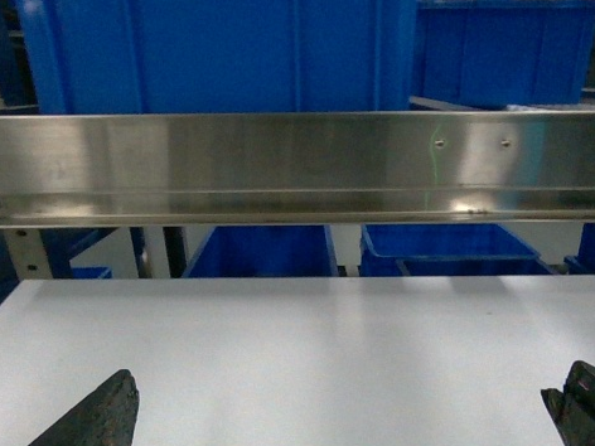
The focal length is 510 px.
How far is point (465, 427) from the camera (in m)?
0.37
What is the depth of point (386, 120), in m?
0.42
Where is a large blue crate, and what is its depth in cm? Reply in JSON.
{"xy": [214, 35], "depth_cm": 41.2}
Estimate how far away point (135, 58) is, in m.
0.42
